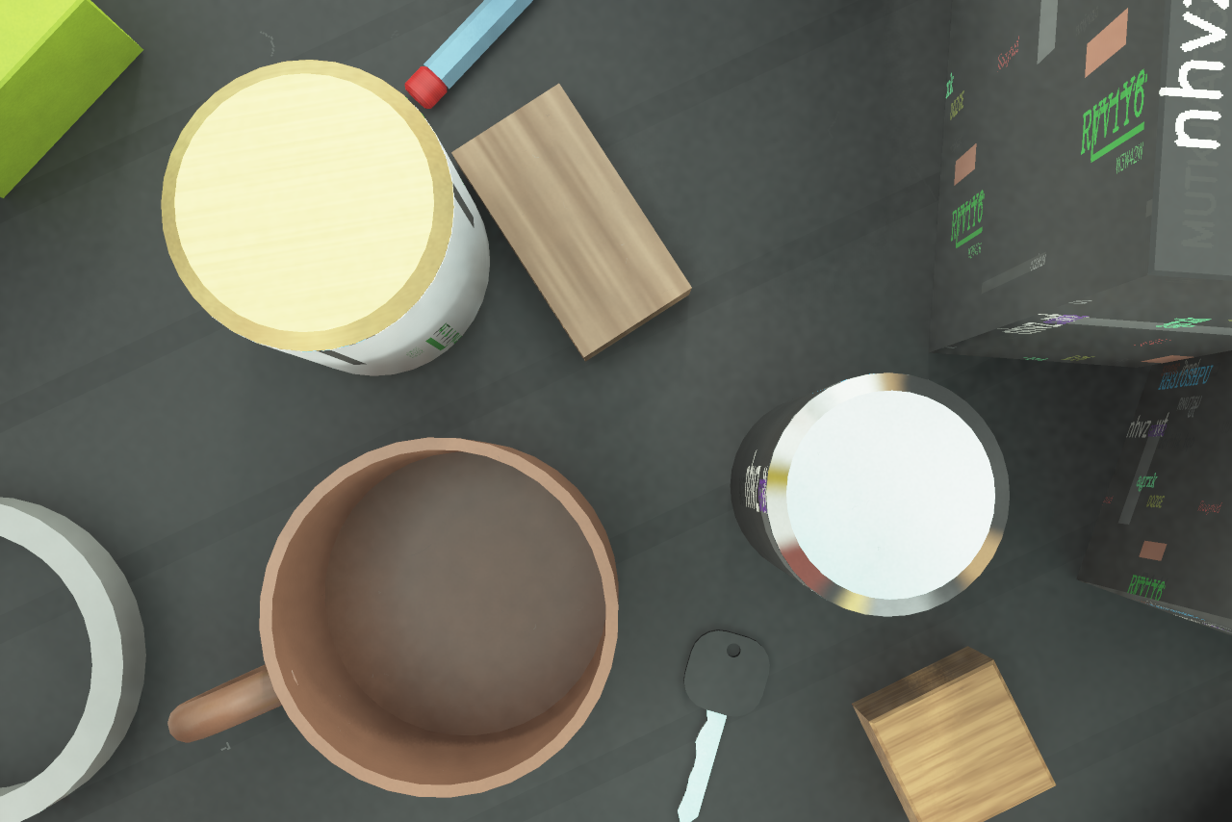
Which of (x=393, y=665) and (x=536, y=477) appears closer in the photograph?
(x=536, y=477)

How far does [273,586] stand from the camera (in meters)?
0.437

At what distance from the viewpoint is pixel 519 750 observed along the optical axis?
1.513 feet

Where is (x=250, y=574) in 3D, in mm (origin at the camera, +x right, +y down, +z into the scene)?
(-106, 47, 520)

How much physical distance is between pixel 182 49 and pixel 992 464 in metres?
0.275

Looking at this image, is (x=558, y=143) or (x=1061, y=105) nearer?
(x=1061, y=105)

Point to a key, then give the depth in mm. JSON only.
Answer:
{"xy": [721, 699], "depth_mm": 516}

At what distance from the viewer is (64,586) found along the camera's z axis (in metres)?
0.520

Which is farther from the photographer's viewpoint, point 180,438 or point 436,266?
point 180,438

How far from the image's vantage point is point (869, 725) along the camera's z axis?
1.596 feet

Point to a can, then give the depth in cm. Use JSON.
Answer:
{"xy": [324, 219], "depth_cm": 40.1}

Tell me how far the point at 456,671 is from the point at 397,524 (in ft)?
0.149

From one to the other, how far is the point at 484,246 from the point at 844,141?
111 mm

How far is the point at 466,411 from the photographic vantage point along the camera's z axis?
522 mm

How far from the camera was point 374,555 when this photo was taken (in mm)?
516

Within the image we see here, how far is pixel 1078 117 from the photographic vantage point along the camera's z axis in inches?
14.24

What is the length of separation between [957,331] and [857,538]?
4.36 inches

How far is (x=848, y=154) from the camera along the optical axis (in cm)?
52.4

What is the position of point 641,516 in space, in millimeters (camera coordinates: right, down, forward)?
(7, 31, 521)
